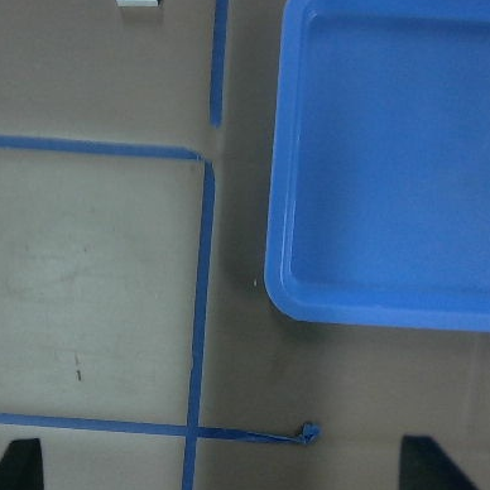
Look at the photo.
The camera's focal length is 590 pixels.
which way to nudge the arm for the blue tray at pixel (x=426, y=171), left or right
right

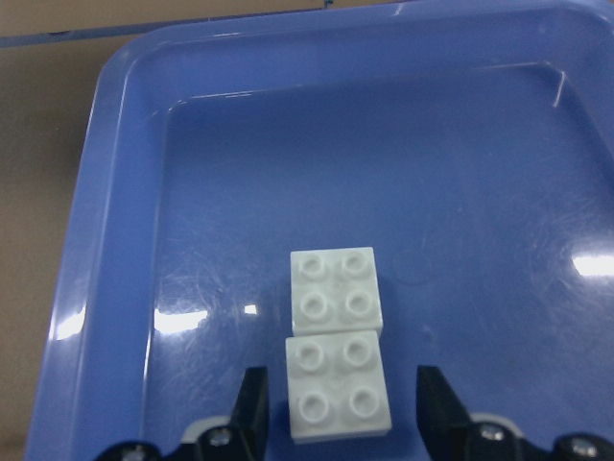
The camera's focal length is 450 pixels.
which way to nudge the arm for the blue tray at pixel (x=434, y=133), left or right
right

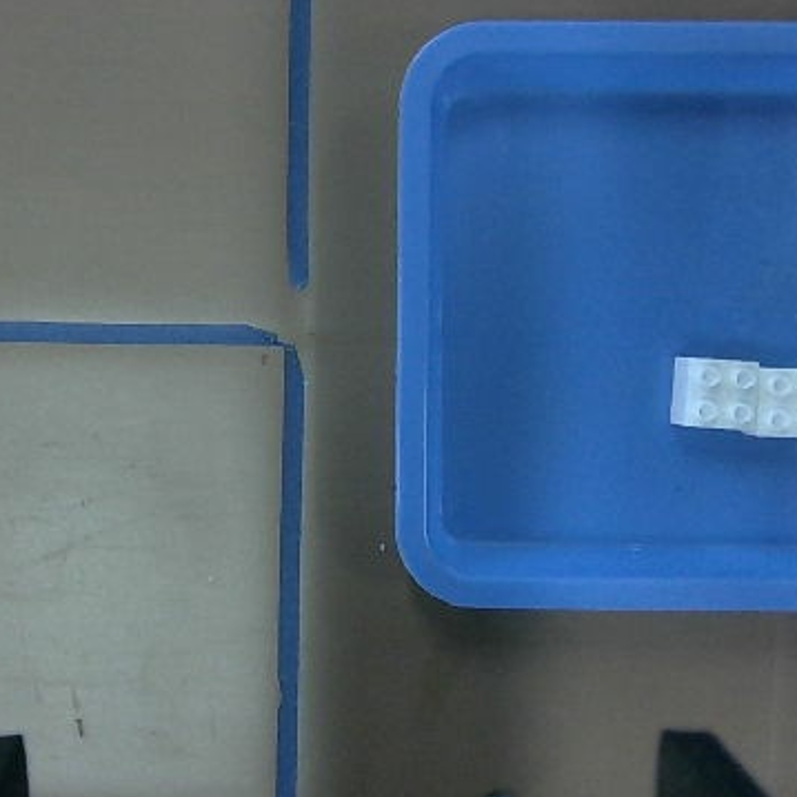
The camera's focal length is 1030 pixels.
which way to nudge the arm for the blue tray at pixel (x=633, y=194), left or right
right

